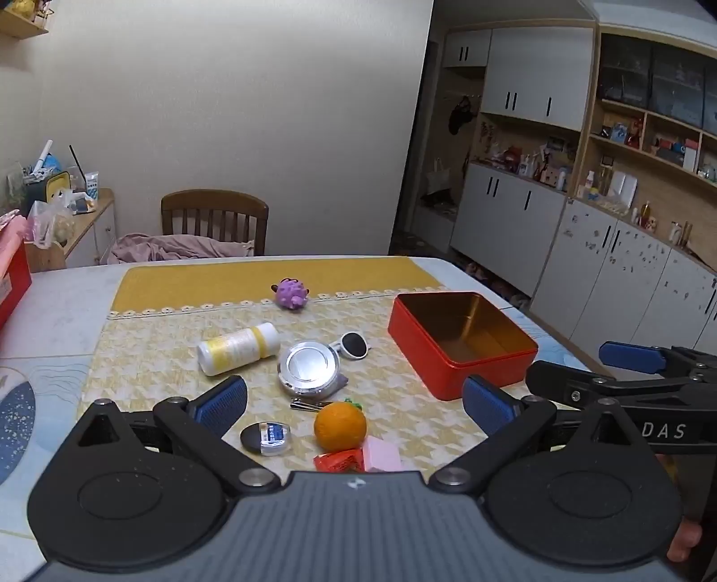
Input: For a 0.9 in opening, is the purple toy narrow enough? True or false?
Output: false
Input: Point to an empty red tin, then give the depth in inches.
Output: (462, 345), 22 in
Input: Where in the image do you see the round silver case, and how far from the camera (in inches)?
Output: (308, 368), 16 in
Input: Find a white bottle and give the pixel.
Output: (239, 348)
